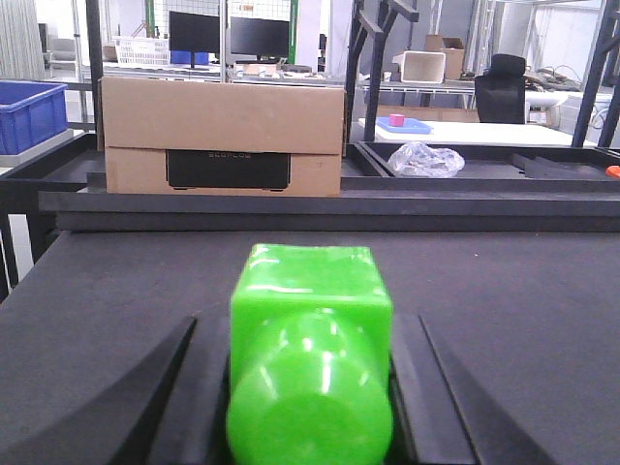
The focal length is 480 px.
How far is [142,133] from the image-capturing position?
899 millimetres

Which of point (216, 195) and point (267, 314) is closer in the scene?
point (267, 314)

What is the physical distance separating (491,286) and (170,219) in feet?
1.970

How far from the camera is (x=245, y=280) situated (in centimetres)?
9.5

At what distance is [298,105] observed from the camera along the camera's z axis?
92.9cm

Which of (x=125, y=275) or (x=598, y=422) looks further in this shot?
(x=125, y=275)

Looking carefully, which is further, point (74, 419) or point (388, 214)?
point (388, 214)

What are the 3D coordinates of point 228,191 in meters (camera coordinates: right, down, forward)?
(-0.140, -0.040, 0.955)

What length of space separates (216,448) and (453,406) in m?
0.039

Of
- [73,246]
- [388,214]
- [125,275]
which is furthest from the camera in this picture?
[388,214]

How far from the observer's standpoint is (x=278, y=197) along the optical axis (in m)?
0.947

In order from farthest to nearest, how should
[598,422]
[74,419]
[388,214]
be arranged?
[388,214]
[598,422]
[74,419]

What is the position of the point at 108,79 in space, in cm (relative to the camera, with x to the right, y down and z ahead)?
(-34.0, -23.5, 86.1)

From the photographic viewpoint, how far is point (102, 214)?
912 millimetres

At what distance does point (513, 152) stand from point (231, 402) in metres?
2.127

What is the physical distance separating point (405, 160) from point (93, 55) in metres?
1.159

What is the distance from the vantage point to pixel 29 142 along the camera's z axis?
1451 millimetres

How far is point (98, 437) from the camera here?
6.7 cm

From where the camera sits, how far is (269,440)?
0.251 ft

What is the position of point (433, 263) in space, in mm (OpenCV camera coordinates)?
(250, 97, 889)

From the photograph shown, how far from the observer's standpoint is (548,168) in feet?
5.867

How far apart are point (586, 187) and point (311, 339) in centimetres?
150.4
